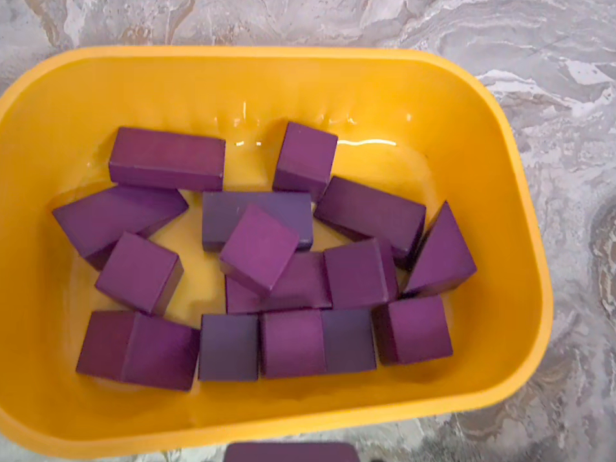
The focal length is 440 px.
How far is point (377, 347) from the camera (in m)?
0.24
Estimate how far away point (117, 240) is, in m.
0.22
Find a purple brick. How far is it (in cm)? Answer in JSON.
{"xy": [163, 159], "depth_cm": 23.6}
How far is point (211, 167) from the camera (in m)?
0.24
